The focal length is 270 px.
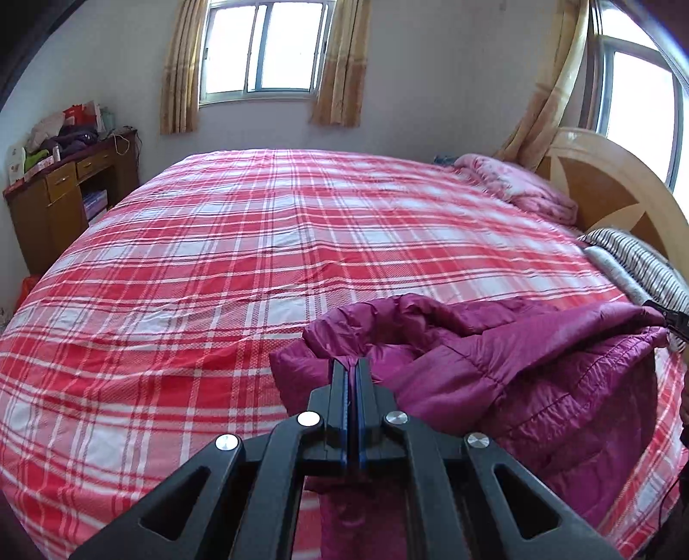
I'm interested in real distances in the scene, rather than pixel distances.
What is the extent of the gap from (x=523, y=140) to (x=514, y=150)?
0.094 m

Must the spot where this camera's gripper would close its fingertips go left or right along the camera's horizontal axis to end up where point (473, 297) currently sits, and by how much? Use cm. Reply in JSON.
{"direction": "right", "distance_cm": 18.5}

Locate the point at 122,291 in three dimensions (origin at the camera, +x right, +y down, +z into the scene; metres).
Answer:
(-0.310, -0.006, 0.266)

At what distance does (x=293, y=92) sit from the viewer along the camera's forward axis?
1549 mm

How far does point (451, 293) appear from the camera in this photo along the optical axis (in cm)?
36.2

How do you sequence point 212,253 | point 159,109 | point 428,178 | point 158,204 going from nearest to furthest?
1. point 212,253
2. point 158,204
3. point 428,178
4. point 159,109

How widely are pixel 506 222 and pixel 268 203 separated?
2.198ft

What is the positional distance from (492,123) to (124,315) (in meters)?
2.334

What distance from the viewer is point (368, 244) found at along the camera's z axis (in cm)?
43.7

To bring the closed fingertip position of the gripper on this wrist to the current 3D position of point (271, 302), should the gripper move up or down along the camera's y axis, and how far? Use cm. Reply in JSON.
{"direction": "up", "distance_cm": 2.8}

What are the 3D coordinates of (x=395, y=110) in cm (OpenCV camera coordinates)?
(37.8, -146.8, 169.0)

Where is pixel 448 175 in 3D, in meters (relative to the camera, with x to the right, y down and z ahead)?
(0.477, -0.572, 1.094)

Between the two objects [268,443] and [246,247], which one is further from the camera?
[246,247]

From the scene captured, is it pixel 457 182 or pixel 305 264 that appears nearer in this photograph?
pixel 305 264

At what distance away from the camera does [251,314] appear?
280 mm

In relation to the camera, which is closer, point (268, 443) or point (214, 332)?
point (268, 443)

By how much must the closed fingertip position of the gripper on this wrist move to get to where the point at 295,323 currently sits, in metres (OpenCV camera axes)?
(-0.056, -0.006, 0.149)

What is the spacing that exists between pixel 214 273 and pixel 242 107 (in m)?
1.921

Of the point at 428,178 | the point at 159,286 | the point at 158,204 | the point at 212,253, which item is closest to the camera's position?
the point at 159,286

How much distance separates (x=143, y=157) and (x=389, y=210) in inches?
87.27

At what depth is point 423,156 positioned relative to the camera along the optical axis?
1.961m

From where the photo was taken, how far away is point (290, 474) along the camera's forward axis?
0.176 ft

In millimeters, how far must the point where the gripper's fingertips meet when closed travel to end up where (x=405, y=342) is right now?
123

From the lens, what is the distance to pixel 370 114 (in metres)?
1.700

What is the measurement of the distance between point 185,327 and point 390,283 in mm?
265

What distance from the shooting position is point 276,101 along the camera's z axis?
5.049ft

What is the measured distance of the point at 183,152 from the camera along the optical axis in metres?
1.585
